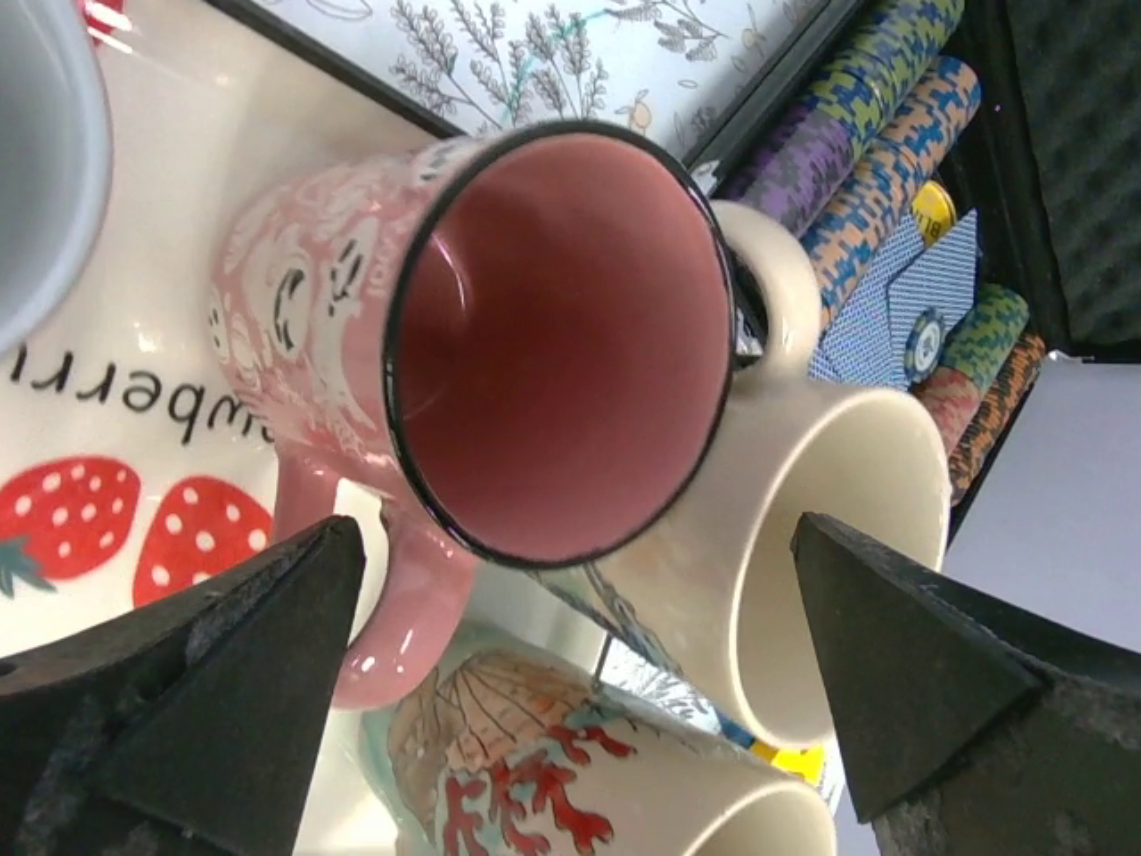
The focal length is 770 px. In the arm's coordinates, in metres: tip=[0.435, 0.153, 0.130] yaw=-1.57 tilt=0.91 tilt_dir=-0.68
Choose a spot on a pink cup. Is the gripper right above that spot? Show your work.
Pink cup: pixel (471, 311)
Going straight down, the gripper lands at: (518, 507)
Gap right in the image ≈ 0.044 m, ignoring height (the point only appears left of the landing spot because of the viewpoint)
Gap up in the image ≈ 0.037 m
Image right, in the arm's axes = (cos(yaw), sin(yaw)) = (cos(-1.57), sin(-1.57)) = (0.001, -1.000)
Image up, in the arm's axes = (-sin(yaw), cos(yaw)) = (1.000, 0.001)
Move = gap right × image right + gap up × image up = 0.044 × (0.001, -1.000) + 0.037 × (1.000, 0.001) = (0.037, -0.044) m
Target = tip + move = (0.435, 0.153) + (0.037, -0.044) = (0.472, 0.109) m
Distance to move = √(0.037² + (-0.044)²) = 0.057 m
Lined up (within 0.02 m)? 0.057 ≥ 0.02, so no
